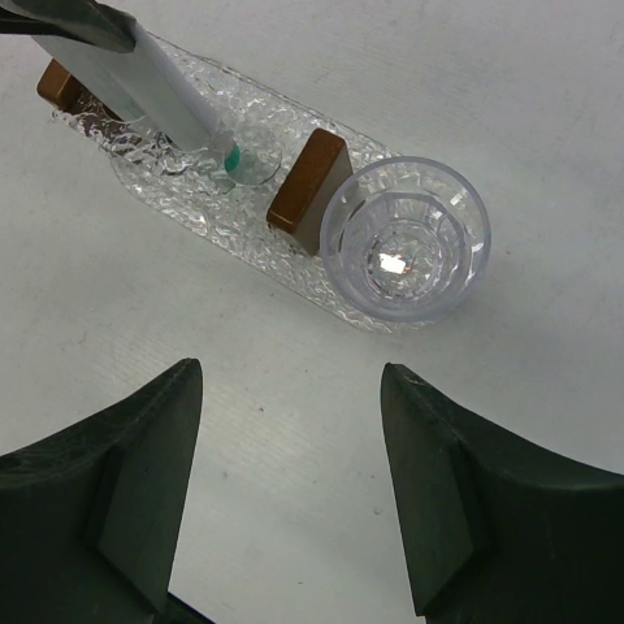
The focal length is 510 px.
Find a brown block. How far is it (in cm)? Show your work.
Position in the image: (320, 169)
Edge pixels: (291, 235), (335, 135)
Span in pixels = sqrt((335 - 291)**2 + (235 - 135)**2) = 109 px
Physical span ~ 5.9 cm
Distance from the camera = focal length * physical span / span in pixels = 510 * 5.9 / 109 = 27.6 cm
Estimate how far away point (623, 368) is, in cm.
31.3
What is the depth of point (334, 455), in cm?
34.3
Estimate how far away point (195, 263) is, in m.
0.372
